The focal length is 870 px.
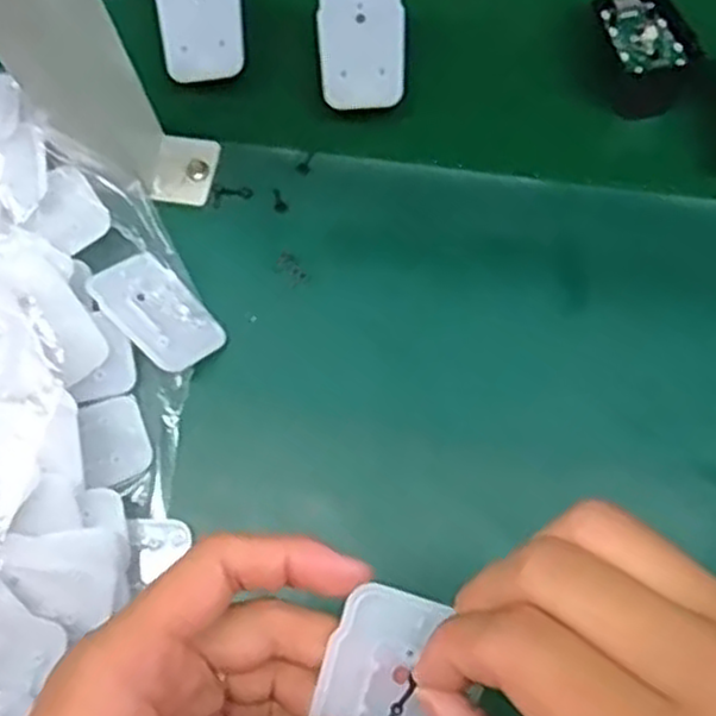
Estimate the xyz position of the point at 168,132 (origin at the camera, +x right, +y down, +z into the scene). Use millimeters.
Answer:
(-105, -124, 481)

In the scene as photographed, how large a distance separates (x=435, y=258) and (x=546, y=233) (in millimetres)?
56

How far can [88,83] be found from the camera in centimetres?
42.4

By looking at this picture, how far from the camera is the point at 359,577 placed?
247 millimetres

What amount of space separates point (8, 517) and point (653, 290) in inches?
12.61

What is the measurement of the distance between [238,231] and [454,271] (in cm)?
11.7

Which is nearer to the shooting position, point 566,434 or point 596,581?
point 596,581

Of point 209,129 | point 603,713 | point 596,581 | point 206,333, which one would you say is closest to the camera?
point 603,713

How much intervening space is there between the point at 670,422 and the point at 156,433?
25.0cm

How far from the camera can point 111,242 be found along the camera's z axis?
453mm

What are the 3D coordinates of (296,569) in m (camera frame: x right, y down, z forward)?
(-0.017, 0.060, 0.243)

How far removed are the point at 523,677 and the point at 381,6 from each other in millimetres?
381

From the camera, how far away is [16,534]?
0.382 m

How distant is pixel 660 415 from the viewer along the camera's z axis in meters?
0.416

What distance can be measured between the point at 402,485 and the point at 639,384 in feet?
0.402

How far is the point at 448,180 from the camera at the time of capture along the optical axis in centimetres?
45.6

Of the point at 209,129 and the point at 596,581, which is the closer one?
the point at 596,581

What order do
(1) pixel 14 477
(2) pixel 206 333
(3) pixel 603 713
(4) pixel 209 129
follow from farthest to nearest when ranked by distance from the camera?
1. (4) pixel 209 129
2. (2) pixel 206 333
3. (1) pixel 14 477
4. (3) pixel 603 713

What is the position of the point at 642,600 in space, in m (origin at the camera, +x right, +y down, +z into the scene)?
(0.064, 0.054, 0.195)

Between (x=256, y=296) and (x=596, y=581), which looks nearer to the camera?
(x=596, y=581)

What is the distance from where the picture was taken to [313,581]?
244 millimetres

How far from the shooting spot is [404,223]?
0.454 metres

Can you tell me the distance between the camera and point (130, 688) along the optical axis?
8.48 inches
